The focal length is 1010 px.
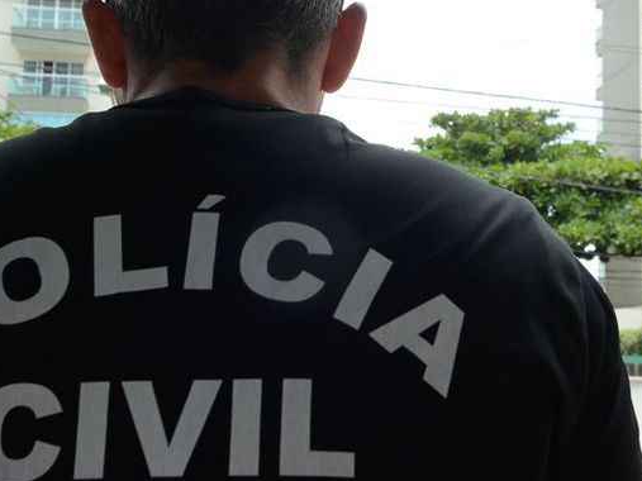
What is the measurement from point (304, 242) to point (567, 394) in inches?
6.1

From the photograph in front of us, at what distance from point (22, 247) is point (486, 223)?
9.4 inches

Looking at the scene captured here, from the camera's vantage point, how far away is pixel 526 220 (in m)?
0.54

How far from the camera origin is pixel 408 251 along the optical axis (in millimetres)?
507

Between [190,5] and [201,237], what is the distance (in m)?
0.15

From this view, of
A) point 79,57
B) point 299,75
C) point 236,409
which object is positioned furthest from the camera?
point 79,57

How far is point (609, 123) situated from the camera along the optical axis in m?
20.8

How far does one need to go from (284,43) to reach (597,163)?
13.3m

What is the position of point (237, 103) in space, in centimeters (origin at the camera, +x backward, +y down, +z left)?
(-56, -8, 5)

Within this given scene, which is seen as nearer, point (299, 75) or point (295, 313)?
point (295, 313)

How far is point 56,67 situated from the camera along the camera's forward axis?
13.5m

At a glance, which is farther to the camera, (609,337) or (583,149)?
(583,149)

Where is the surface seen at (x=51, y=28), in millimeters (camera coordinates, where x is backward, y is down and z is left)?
(-13263, -2755, 3495)

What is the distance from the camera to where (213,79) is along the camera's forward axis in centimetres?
58

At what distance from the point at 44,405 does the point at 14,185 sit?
123 mm

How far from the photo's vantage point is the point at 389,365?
0.49 metres

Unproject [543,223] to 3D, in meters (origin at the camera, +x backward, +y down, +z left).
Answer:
(-0.54, -0.01, -0.12)

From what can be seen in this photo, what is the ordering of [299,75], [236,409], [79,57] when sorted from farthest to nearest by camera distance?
[79,57], [299,75], [236,409]

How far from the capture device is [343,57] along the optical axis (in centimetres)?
65

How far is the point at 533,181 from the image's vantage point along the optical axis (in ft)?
44.0

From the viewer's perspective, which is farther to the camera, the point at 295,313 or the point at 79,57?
the point at 79,57

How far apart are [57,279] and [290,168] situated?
0.13 m

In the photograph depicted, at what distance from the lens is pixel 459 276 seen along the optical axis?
19.9 inches
